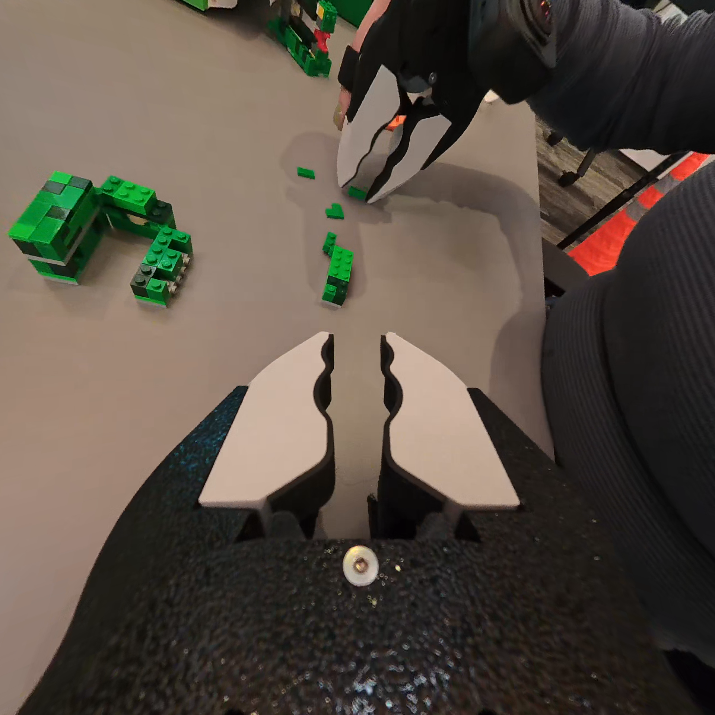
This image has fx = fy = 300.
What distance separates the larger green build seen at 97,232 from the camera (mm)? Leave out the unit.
178

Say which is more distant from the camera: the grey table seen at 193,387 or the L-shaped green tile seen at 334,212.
L-shaped green tile

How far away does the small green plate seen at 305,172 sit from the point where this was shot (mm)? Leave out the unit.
278

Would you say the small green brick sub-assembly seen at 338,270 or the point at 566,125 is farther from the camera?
point at 566,125

